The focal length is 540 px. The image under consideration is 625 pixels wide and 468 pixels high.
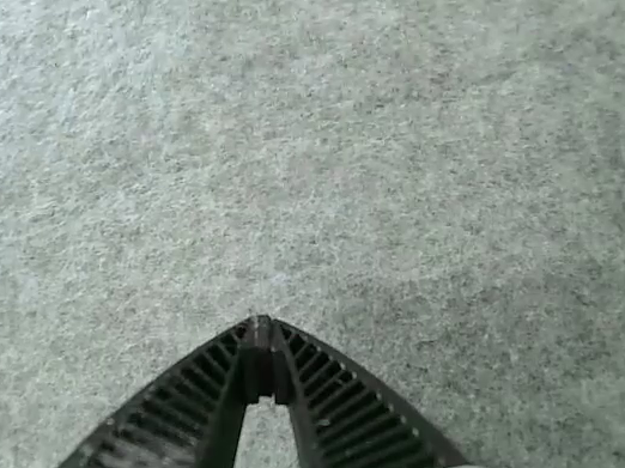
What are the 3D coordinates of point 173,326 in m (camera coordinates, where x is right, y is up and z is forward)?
(-0.045, -0.030, 0.174)

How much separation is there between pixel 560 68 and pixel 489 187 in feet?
0.151

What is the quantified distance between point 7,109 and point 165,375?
17.4 centimetres

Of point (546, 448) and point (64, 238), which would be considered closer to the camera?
point (546, 448)

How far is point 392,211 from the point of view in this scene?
0.562 ft

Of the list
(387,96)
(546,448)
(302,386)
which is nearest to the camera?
(302,386)

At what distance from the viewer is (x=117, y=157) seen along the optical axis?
20.3 cm

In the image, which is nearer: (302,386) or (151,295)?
(302,386)

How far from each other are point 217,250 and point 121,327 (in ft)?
0.132

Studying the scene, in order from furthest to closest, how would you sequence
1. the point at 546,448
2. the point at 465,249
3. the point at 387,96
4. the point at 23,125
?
the point at 23,125 > the point at 387,96 > the point at 465,249 > the point at 546,448

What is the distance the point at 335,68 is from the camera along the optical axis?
195mm

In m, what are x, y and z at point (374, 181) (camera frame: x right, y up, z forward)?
(0.020, 0.017, 0.176)

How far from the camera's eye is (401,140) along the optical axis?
7.05 inches

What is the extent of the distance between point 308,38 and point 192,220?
8.0cm

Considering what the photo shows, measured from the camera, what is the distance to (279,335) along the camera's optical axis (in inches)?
4.76

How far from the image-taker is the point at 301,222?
177 millimetres

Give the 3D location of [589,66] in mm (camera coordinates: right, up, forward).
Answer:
(86, 52, 173)

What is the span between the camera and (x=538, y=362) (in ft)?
0.484

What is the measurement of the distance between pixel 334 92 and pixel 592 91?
0.081 metres

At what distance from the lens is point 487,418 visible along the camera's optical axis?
145mm

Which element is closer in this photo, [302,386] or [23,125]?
[302,386]

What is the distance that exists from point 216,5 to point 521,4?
0.114 meters

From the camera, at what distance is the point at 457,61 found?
18.5cm
